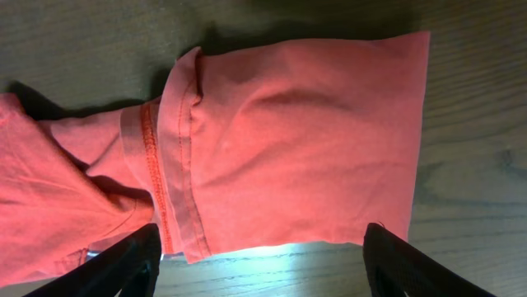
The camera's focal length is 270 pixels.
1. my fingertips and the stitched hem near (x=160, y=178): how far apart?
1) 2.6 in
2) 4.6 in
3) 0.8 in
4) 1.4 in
2
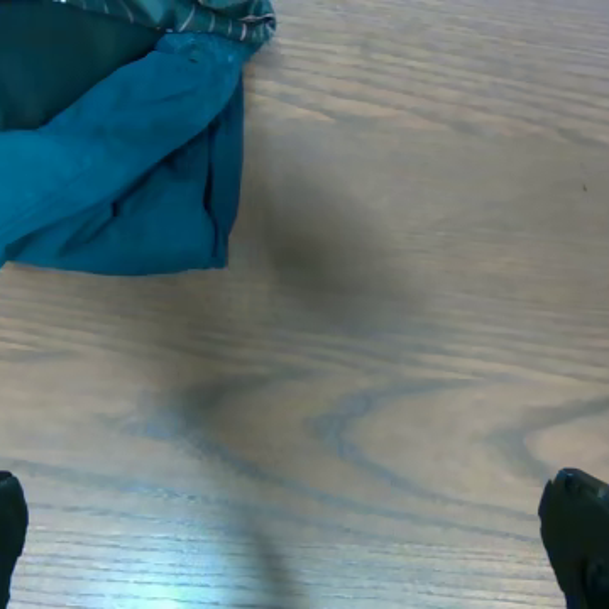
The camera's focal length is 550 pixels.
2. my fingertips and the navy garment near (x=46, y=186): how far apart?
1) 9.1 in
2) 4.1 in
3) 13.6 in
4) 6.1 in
1
